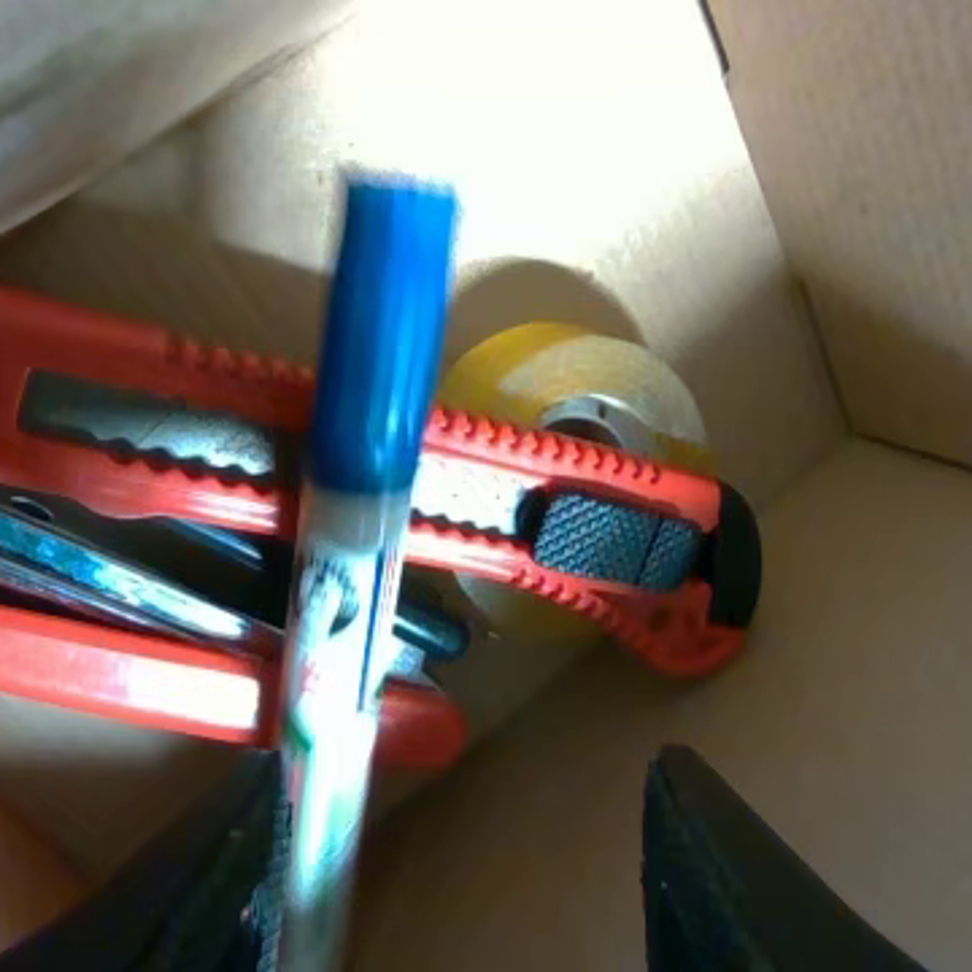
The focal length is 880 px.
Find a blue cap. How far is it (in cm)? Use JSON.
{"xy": [400, 214], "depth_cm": 9.8}
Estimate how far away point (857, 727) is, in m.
0.146
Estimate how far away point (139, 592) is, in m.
0.128
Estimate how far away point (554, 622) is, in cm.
16.0
